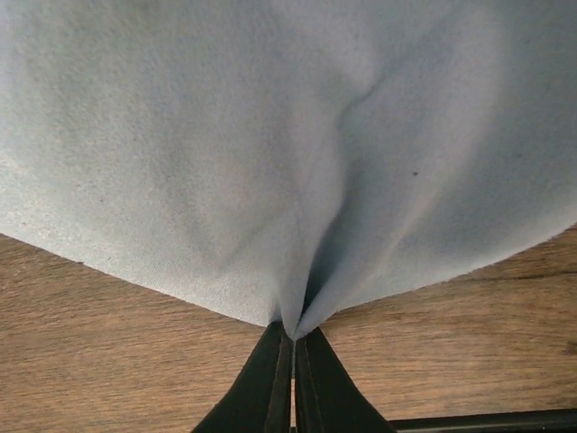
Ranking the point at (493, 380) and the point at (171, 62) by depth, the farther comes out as the point at (493, 380).
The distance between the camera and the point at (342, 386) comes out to 61 millimeters.
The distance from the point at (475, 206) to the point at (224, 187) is 46 millimeters.
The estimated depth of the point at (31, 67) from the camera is 50 millimeters.
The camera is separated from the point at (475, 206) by 64 millimeters.
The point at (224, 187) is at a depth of 63 millimeters.
